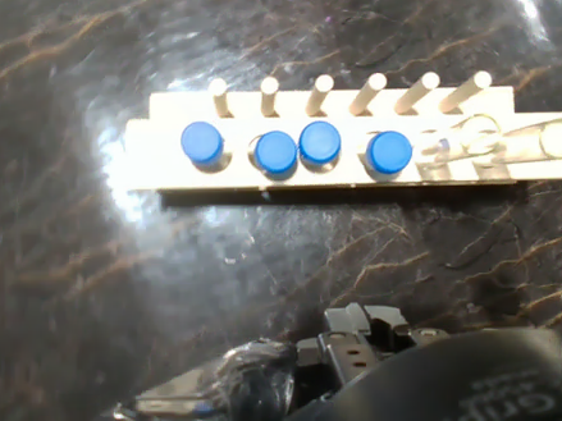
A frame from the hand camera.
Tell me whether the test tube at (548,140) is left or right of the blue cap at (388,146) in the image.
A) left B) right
B) right
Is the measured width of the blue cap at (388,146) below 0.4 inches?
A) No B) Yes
A) No
